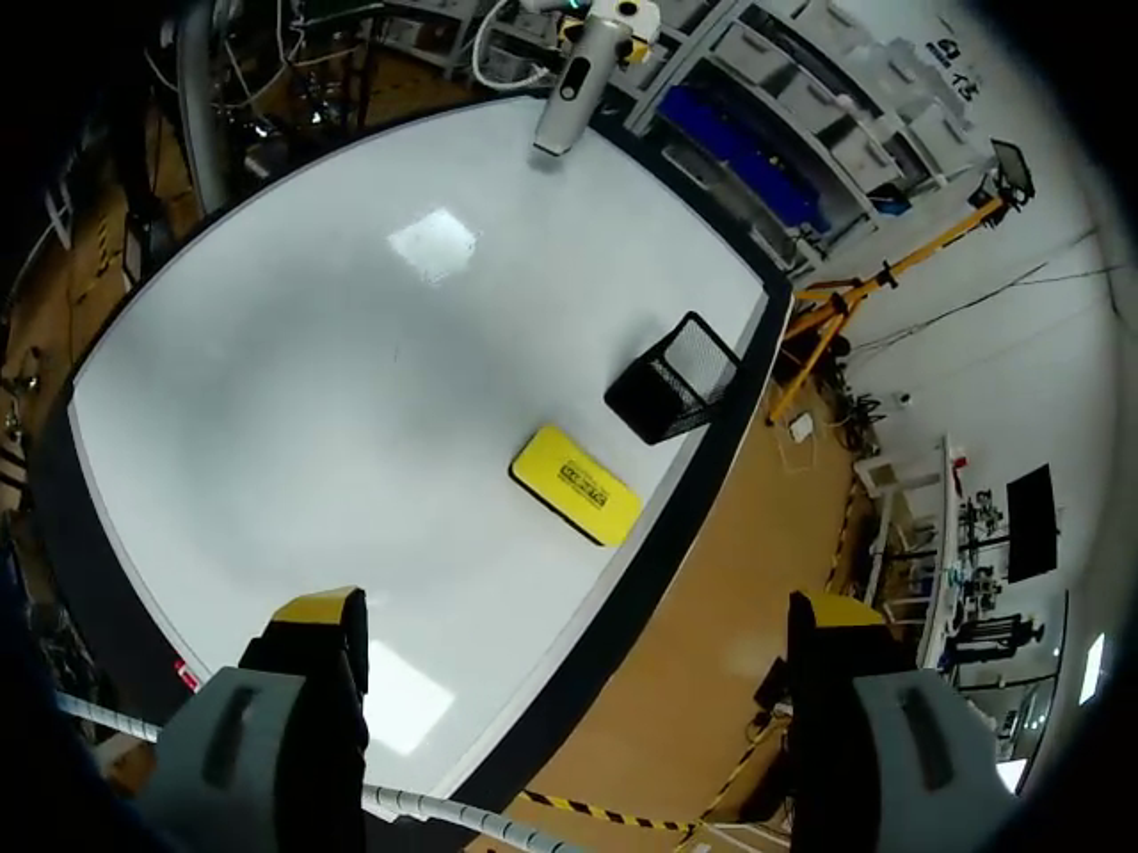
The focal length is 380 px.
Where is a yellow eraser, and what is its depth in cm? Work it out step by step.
Location: (552, 466)
Edges: (527, 446), (629, 533)
Apparent size = √((629 − 527)² + (533 − 446)²) = 134 px
Real size ≈ 11.0 cm
Depth = focal length × real size / apparent size = 380 × 11.0 / 134 = 31.2 cm
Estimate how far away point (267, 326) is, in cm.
23.8
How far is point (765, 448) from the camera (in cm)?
161.9
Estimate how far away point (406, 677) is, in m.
0.219
